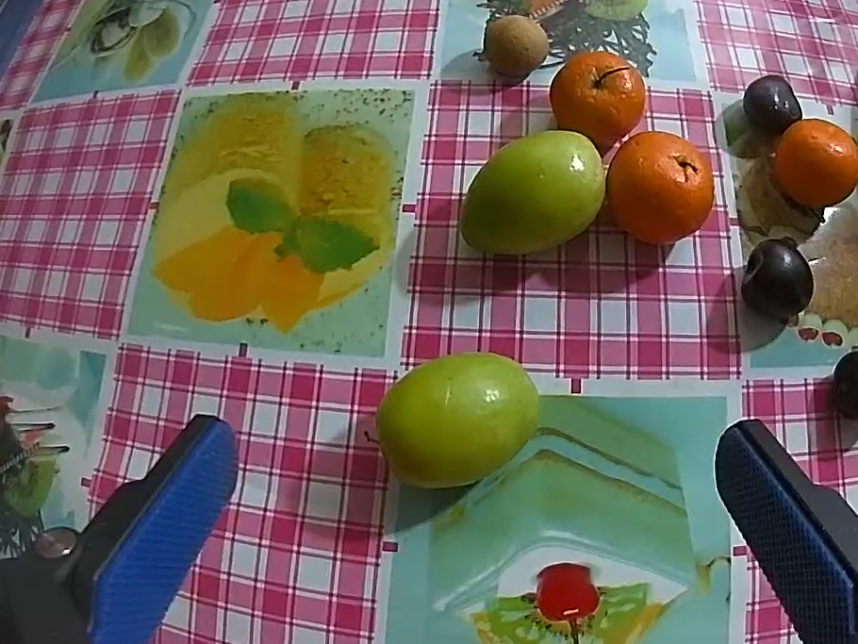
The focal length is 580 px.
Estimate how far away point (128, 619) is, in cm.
5.8
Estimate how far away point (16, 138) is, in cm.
25.4
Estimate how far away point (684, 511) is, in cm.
17.2
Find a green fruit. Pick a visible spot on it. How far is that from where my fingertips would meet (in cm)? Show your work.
Where the fingertips would meet: at (471, 401), depth ≈ 13.1 cm
Green fruit: at (458, 419), depth ≈ 15.8 cm
Forward = object depth − fingertip depth = 15.8 − 13.1 = 2.7 cm
Right of the fingertips ≈ -0.4 cm
Down from the fingertips ≈ 1.3 cm
Distance = √(forward² + right² + down²) = √(2.7² + (-0.4)² + 1.3²) = 3.0 cm
